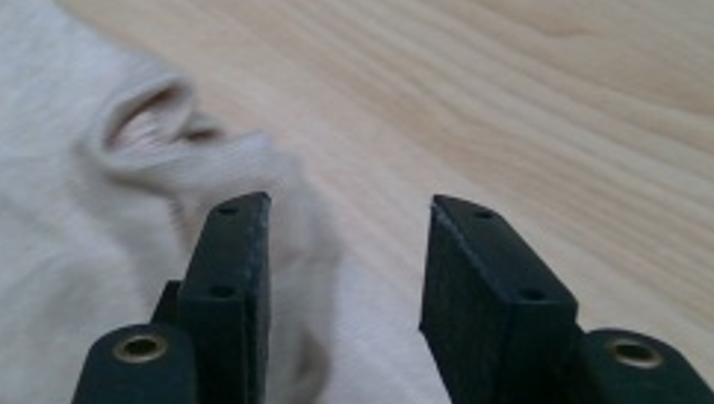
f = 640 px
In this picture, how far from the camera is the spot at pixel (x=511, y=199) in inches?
6.8 inches

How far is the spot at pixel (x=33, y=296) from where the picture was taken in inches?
4.2 inches

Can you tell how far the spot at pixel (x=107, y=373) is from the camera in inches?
2.4 inches

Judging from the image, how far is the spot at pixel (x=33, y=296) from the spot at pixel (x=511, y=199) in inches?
4.6 inches

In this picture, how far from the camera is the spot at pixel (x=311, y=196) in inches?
6.3 inches

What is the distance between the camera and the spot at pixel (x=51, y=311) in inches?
4.1 inches

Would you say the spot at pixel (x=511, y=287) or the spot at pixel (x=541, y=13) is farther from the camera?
the spot at pixel (x=541, y=13)

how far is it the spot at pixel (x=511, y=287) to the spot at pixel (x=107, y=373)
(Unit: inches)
1.8 inches

